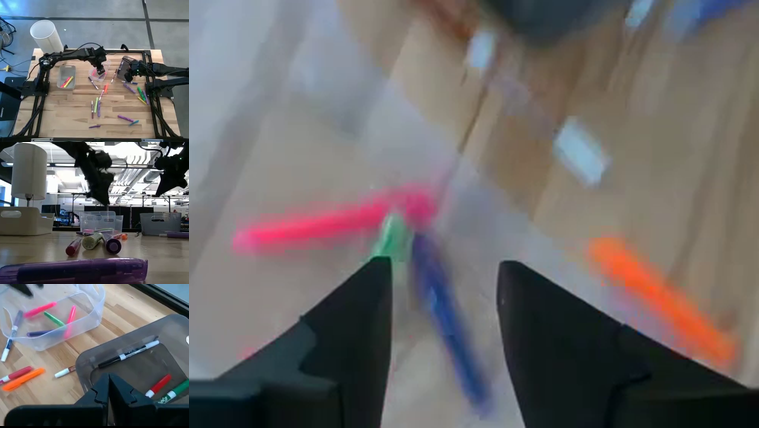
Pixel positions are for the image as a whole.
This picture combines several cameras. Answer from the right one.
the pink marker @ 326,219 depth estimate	21.2 centimetres.
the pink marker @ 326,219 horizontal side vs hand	Left.
